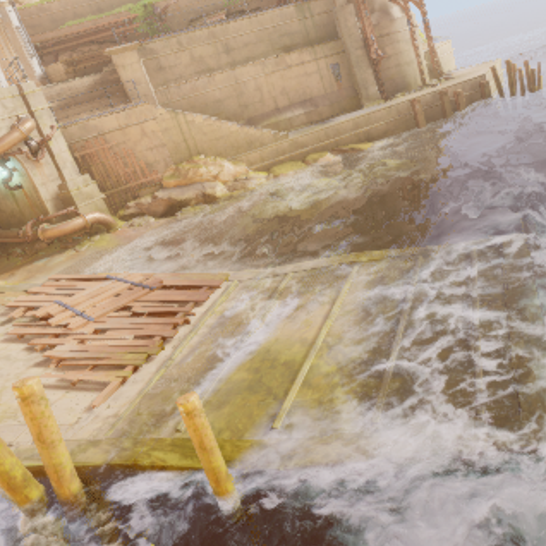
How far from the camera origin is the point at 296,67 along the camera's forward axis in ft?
92.9

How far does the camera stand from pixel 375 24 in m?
28.3

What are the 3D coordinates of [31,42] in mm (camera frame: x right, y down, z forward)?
(-13483, -13415, 34144)

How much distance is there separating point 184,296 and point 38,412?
6027 mm

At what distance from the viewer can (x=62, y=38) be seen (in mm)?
33916

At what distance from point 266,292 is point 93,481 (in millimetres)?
5694

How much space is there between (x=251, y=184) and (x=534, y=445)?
20357mm

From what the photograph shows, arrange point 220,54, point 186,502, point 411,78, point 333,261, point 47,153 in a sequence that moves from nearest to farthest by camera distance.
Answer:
point 186,502, point 333,261, point 47,153, point 220,54, point 411,78

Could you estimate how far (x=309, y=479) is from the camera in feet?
25.7

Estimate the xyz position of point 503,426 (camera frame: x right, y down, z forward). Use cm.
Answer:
(311, 206, 703)

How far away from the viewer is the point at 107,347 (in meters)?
12.5

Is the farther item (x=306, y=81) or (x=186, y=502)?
(x=306, y=81)

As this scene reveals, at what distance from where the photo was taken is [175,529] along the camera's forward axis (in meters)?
8.88

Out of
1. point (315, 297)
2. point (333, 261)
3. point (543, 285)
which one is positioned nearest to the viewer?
point (543, 285)

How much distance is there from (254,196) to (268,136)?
347 cm

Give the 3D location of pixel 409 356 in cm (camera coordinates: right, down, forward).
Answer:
(239, 143, 929)

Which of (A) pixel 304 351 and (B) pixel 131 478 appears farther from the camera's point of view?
(A) pixel 304 351

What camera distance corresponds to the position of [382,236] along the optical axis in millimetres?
17378

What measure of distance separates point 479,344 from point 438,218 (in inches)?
355

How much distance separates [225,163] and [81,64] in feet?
38.1

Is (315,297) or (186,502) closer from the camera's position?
(186,502)

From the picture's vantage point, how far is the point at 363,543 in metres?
7.34

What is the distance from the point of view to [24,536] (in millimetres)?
9874
